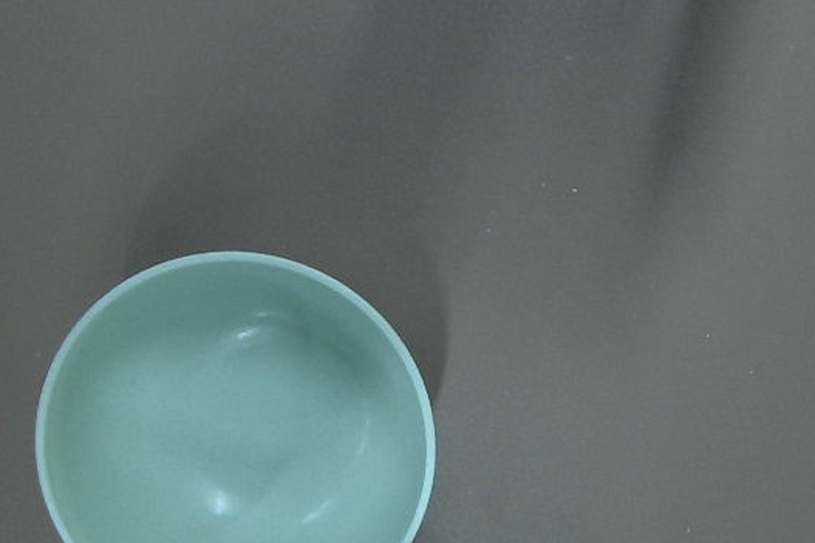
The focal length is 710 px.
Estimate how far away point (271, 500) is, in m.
0.291
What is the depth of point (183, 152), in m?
0.286
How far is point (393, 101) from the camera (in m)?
0.286
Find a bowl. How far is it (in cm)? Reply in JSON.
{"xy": [238, 446], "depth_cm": 28.9}
